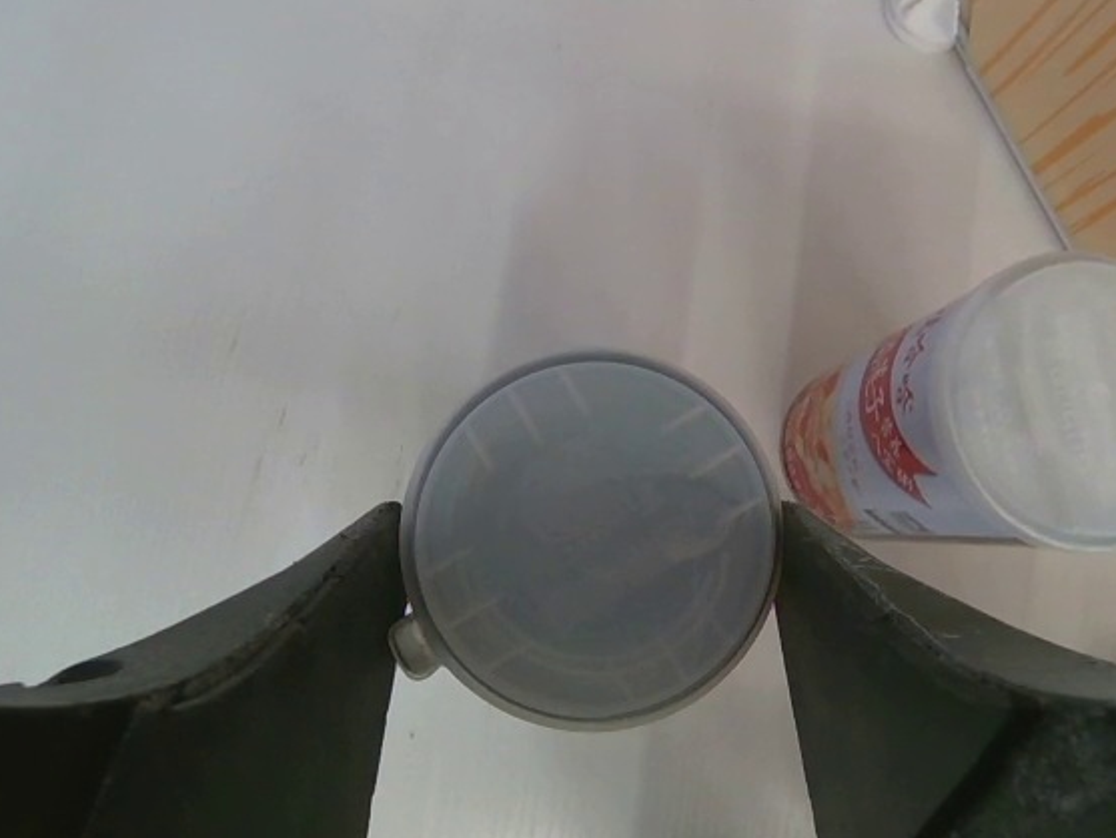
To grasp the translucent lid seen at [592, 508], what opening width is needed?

Roughly 63 millimetres.

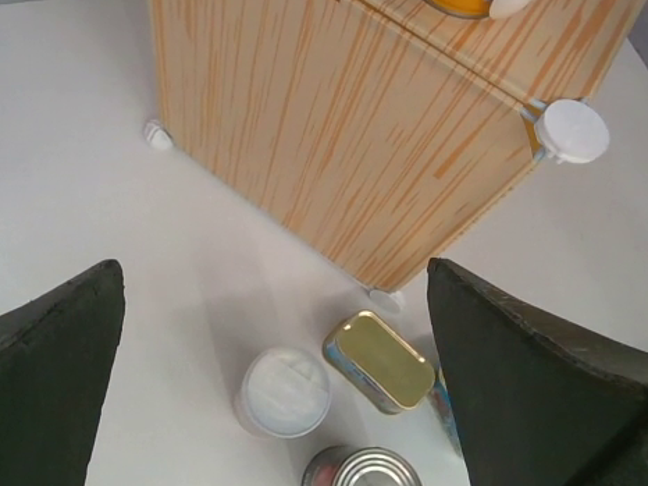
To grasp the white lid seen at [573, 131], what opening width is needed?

Roughly 35 millimetres.

